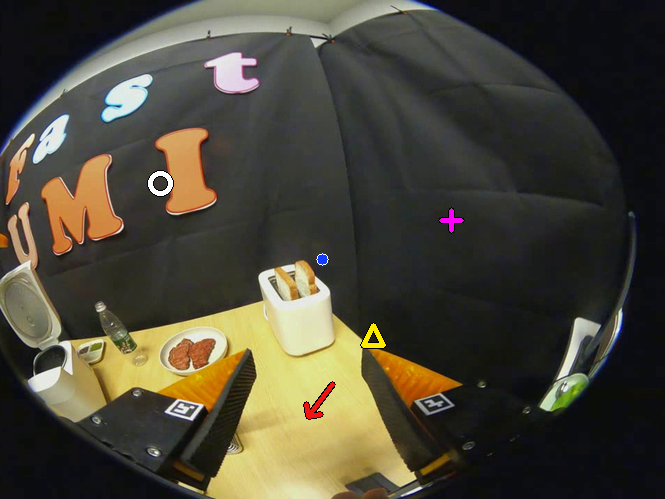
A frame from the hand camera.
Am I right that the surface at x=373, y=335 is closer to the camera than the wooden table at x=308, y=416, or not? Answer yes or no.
no
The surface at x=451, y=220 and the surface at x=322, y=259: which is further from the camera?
the surface at x=322, y=259
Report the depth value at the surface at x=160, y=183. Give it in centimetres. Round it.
49 cm
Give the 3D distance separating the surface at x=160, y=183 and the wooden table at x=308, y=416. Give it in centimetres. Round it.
77 cm
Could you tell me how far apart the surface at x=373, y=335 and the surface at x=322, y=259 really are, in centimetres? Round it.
47 cm
